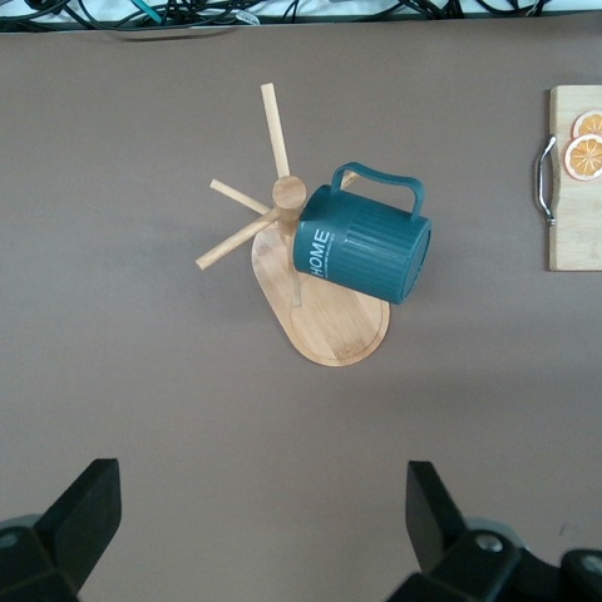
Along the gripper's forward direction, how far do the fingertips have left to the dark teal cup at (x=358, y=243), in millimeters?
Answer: 231
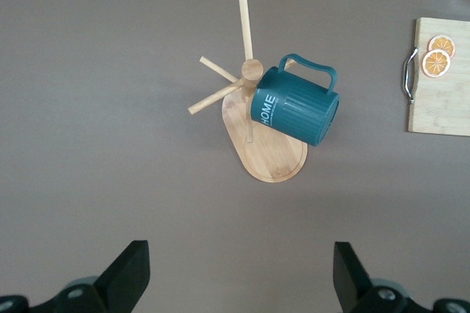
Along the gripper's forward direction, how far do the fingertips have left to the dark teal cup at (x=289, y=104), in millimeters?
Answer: 236
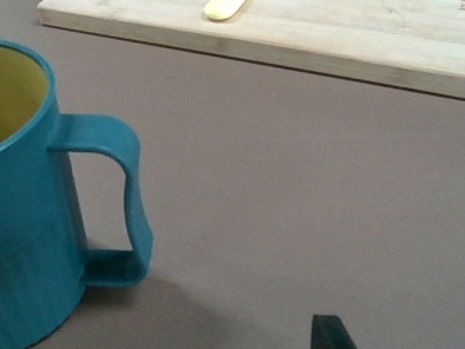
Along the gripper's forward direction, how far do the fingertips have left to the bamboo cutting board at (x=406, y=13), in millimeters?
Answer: 224
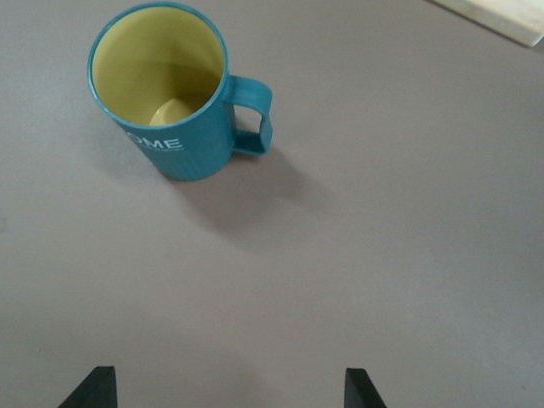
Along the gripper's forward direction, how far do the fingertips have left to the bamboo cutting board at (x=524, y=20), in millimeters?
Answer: 159
